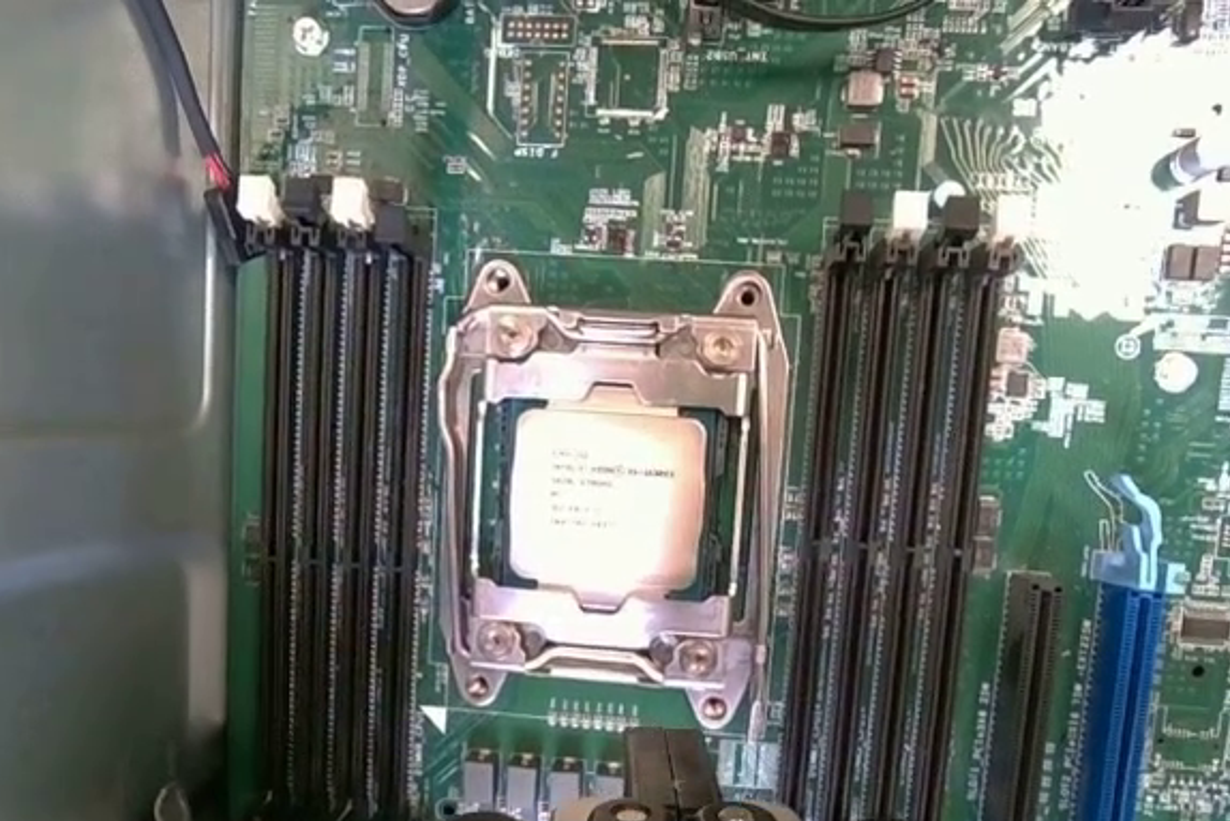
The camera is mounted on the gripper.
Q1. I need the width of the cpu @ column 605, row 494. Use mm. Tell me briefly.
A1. Width-wise, the cpu @ column 605, row 494 comes in at 44 millimetres.

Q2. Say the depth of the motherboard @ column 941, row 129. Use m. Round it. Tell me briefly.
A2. In this image, the depth of the motherboard @ column 941, row 129 is roughly 0.18 metres.

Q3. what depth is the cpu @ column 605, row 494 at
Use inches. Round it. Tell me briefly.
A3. The range from the camera to the cpu @ column 605, row 494 is 7 inches.

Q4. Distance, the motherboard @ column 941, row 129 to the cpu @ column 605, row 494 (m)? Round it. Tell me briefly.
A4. The motherboard @ column 941, row 129 and the cpu @ column 605, row 494 are 0.11 metres apart.

